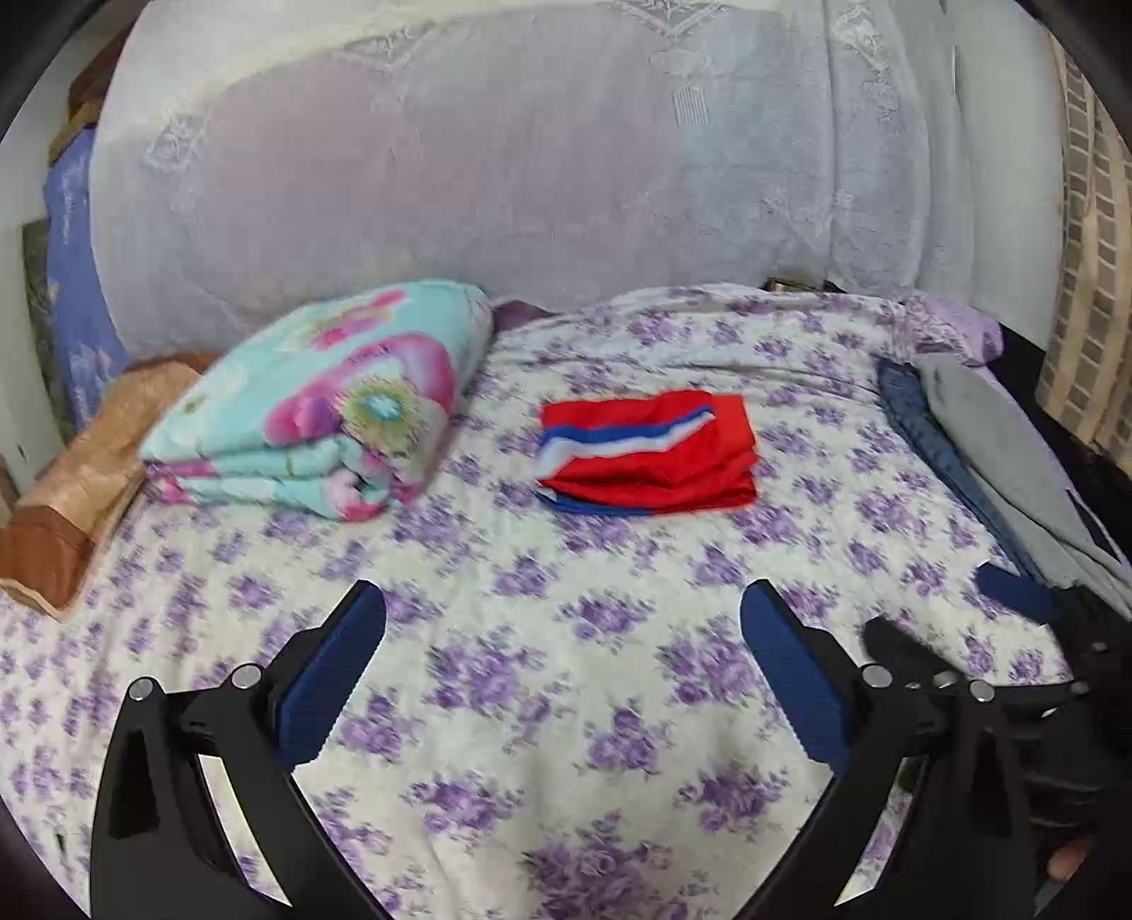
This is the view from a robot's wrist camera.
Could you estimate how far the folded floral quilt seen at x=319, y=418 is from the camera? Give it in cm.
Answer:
The folded floral quilt seen at x=319, y=418 sits about 35.8 cm away.
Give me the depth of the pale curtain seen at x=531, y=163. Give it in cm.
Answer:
Around 55.2 cm.
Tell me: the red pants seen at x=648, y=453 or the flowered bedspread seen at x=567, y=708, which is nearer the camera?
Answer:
The flowered bedspread is closer to the camera.
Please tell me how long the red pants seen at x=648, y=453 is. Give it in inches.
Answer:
It's 8.4 in long.
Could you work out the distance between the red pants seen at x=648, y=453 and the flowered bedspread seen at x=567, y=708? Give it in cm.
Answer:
It comes to 24.7 cm.
